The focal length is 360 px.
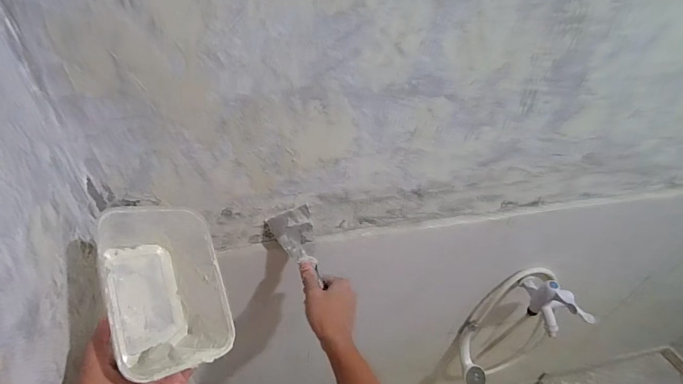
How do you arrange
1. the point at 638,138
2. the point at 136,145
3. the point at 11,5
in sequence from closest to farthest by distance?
the point at 11,5 < the point at 136,145 < the point at 638,138

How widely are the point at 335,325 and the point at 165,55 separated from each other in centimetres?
40.3

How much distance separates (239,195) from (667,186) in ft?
2.88

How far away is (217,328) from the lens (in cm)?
39.1

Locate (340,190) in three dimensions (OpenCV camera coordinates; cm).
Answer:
(-0.3, -0.1, 58.5)

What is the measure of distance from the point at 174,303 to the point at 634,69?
73.0 cm

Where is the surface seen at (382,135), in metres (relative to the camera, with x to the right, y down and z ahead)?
(0.058, -0.082, 0.534)

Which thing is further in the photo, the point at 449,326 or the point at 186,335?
the point at 449,326

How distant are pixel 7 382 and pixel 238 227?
32.9 centimetres

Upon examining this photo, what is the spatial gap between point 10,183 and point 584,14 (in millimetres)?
679

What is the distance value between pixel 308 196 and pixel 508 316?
28.42 inches

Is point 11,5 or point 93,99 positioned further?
point 93,99

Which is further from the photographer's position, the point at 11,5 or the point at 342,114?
the point at 342,114

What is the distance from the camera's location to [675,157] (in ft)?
2.41

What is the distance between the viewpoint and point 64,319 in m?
0.37

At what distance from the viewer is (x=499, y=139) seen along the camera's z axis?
0.60 metres

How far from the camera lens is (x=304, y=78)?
0.45m

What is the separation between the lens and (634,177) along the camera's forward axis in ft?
2.45

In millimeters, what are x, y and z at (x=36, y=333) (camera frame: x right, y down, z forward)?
(-291, 136, 323)

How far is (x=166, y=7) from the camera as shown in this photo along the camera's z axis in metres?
0.36

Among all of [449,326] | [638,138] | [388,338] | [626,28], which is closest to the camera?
[626,28]

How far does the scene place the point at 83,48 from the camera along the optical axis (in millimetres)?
361

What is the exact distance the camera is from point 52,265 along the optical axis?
14.32 inches
